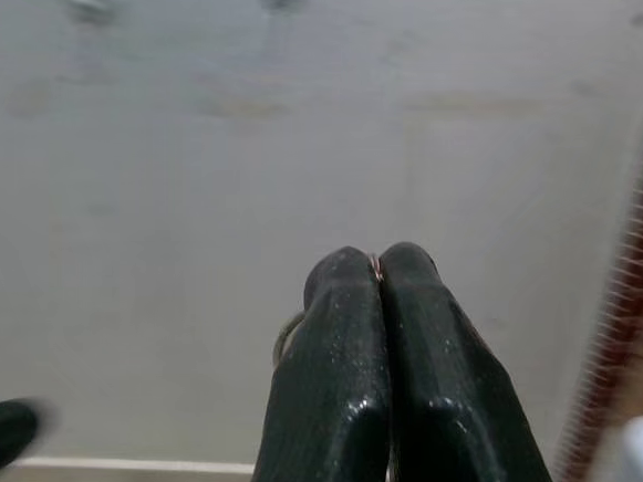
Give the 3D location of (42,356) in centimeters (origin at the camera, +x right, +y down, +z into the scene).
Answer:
(-51.0, 21.2, 82.8)

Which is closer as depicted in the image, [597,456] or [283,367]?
[283,367]

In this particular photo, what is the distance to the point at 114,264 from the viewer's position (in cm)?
75.6

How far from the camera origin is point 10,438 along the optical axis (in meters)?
0.164

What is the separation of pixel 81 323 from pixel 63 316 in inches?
1.28

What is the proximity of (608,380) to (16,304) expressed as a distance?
1.021m

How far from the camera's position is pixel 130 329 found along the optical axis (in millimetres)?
787

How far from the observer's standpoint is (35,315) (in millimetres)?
800

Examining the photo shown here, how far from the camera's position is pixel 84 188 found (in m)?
0.736

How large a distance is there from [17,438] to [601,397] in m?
0.842

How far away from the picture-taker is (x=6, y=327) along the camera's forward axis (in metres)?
0.814

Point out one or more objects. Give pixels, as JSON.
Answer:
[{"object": "thin metal key ring", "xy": [286, 333]}]

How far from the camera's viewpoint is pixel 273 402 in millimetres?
60

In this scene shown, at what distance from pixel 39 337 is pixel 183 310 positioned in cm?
28.6

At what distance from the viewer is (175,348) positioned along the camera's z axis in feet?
2.583

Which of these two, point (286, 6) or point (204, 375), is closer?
point (286, 6)

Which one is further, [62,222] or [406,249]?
[62,222]

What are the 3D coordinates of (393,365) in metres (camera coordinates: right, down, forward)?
(0.010, 0.018, 0.065)
